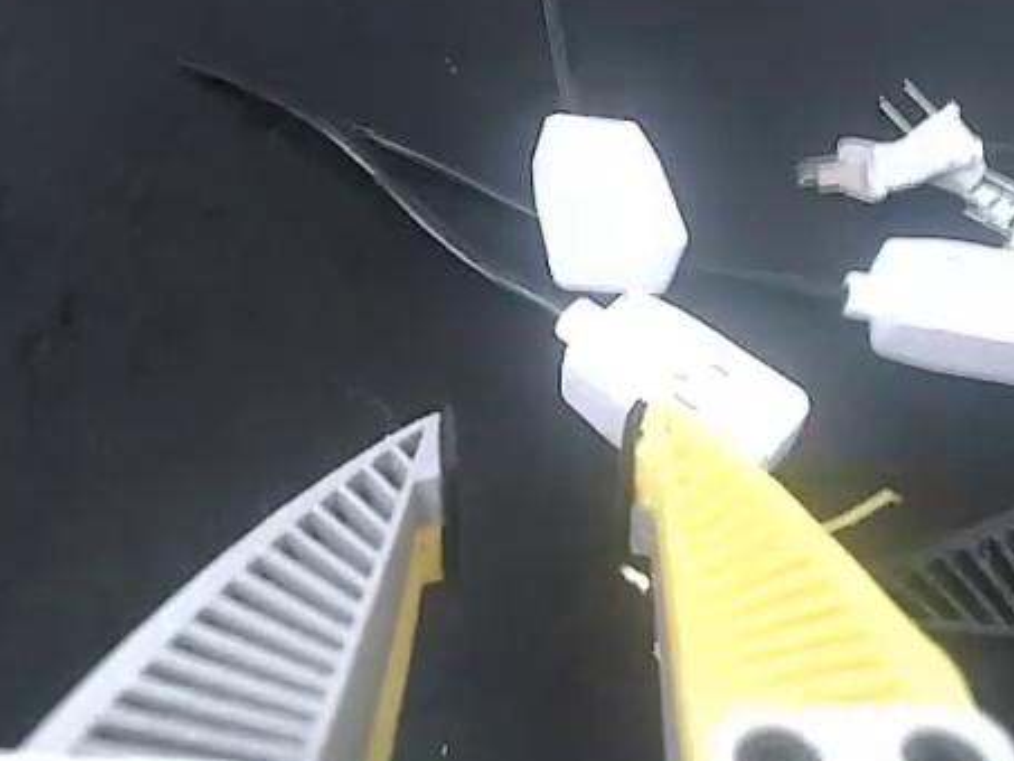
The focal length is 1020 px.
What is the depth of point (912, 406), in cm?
24.3
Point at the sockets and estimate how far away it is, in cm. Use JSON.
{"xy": [607, 200], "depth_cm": 23.5}
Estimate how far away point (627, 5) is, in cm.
32.6
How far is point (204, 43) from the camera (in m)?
0.278
